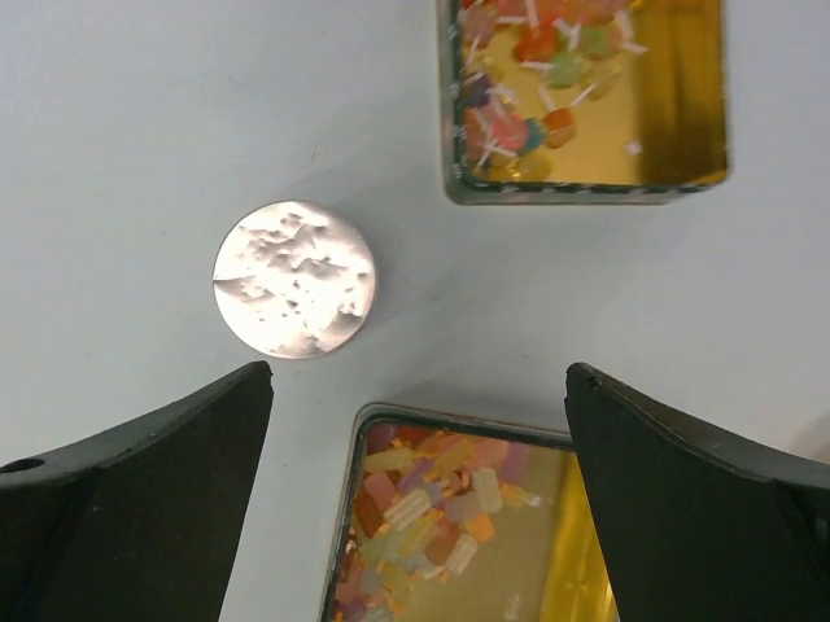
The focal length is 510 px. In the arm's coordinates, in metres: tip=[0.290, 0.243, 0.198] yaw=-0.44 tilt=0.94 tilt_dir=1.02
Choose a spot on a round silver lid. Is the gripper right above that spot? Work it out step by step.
Round silver lid: at (295, 266)
Where the gripper would land: (378, 352)
Gap right in the picture ≈ -0.047 m
Gap up in the picture ≈ 0.046 m
Picture right, in the arm's axes = (cos(yaw), sin(yaw)) = (cos(-0.44), sin(-0.44)) = (0.905, -0.426)
Picture up, in the arm's axes = (-sin(yaw), cos(yaw)) = (0.426, 0.905)
Move = gap right * picture right + gap up * picture up = -0.047 * (0.905, -0.426) + 0.046 * (0.426, 0.905) = (-0.023, 0.062) m
New position = tip + move = (0.290, 0.243) + (-0.023, 0.062) = (0.267, 0.305) m
Distance to move = sqrt((-0.023)^2 + 0.062^2) = 0.066 m
Lined up (within 0.02 m)? 0.066 >= 0.02, so no
